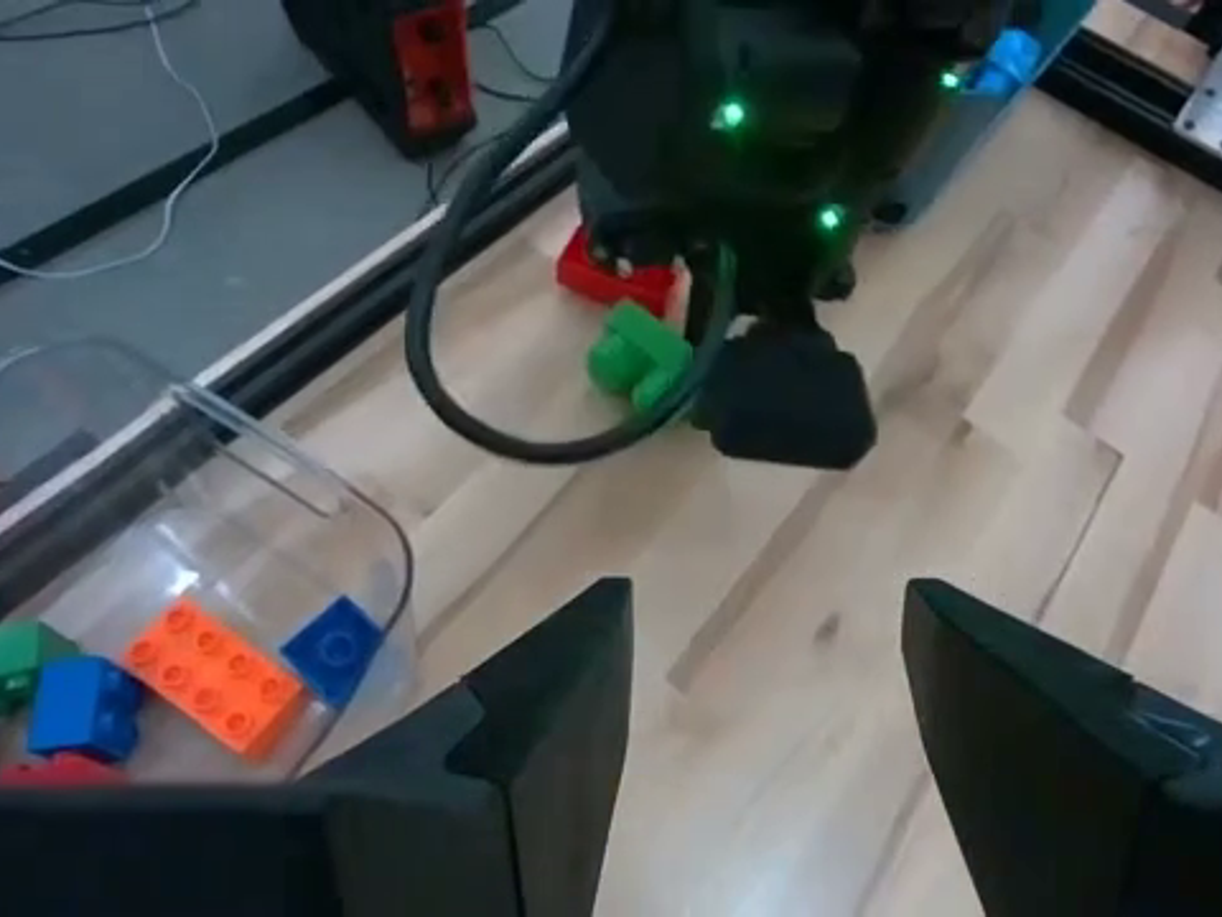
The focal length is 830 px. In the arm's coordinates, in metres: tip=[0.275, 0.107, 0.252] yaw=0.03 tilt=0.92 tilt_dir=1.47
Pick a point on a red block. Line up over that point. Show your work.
Red block: at (619, 289)
Going straight down, the gripper lands at: (619, 858)
Offset right in the picture ≈ -0.016 m
Offset up in the picture ≈ 0.282 m
Picture right, in the arm's axes = (cos(yaw), sin(yaw)) = (cos(0.03), sin(0.03)) = (1.000, 0.030)
Picture up, in the arm's axes = (-sin(yaw), cos(yaw)) = (-0.030, 1.000)
Move = offset right · picture right + offset up · picture up = -0.016 · (1.000, 0.030) + 0.282 · (-0.030, 1.000) = (-0.024, 0.282) m
Goal = tip + move = (0.275, 0.107) + (-0.024, 0.282) = (0.251, 0.389) m
Length of the move = √((-0.024)² + 0.282²) = 0.283 m
Lined up before moving (within 0.02 m)? 0.283 ≥ 0.02, so no
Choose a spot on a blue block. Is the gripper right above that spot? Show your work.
Blue block: at (87, 699)
Going straight down, the gripper lands at: (619, 858)
Offset right in the picture ≈ -0.201 m
Offset up in the picture ≈ 0.045 m
Picture right, in the arm's axes = (cos(yaw), sin(yaw)) = (cos(0.03), sin(0.03)) = (1.000, 0.030)
Picture up, in the arm's axes = (-sin(yaw), cos(yaw)) = (-0.030, 1.000)
Move = offset right · picture right + offset up · picture up = -0.201 · (1.000, 0.030) + 0.045 · (-0.030, 1.000) = (-0.202, 0.039) m
Goal = tip + move = (0.275, 0.107) + (-0.202, 0.039) = (0.073, 0.146) m
Length of the move = √((-0.202)² + 0.039²) = 0.206 m
Lined up (within 0.02 m)? 0.206 ≥ 0.02, so no
